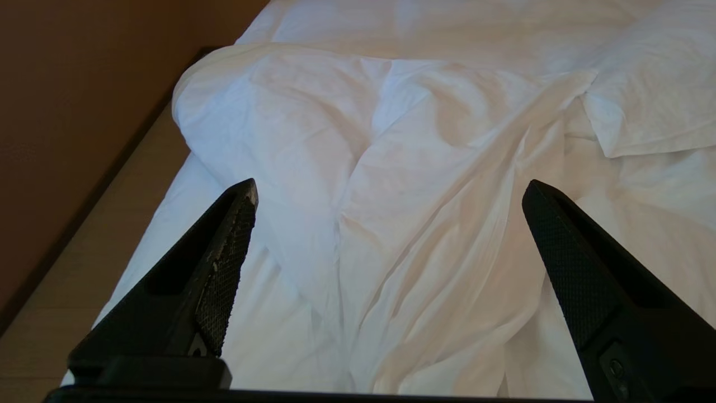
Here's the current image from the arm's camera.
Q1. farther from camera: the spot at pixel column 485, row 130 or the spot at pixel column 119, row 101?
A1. The spot at pixel column 119, row 101.

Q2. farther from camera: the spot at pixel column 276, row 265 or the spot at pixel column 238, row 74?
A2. The spot at pixel column 238, row 74.

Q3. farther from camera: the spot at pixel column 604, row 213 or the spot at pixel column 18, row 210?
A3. The spot at pixel column 18, row 210.

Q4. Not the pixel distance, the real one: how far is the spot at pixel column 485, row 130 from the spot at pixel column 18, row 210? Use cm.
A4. 132.0cm.

